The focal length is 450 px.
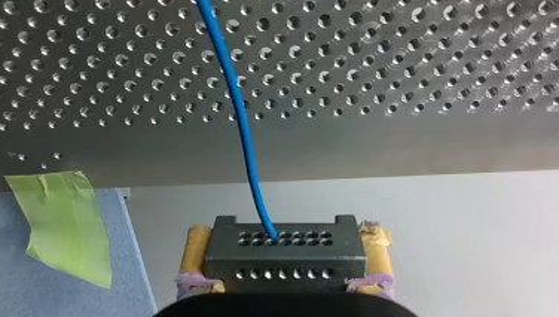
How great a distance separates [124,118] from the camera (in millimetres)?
342

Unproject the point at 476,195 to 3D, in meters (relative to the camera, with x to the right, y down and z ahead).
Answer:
(0.176, 0.033, 0.400)

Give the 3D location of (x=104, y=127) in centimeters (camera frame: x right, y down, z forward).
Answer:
(-13.5, -2.4, 34.8)

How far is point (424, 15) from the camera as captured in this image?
0.956 feet

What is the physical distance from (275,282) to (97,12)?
10.00 inches

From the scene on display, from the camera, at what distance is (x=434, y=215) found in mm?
417

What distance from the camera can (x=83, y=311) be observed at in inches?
19.97

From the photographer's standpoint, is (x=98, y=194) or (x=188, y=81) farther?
(x=98, y=194)

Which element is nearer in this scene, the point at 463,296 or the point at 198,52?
the point at 198,52

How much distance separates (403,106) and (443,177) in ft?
0.296

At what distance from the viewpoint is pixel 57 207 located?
1.313 ft

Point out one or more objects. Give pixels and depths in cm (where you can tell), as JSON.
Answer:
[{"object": "black perforated connector", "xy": [274, 255], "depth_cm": 10.0}, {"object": "cable", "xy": [241, 119]}]

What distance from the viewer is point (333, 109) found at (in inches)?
13.23

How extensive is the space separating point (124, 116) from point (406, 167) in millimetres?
229

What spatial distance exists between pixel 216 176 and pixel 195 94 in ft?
0.264

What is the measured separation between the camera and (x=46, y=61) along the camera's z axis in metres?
0.313

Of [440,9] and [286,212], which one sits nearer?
[440,9]

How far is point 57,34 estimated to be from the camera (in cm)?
30.6
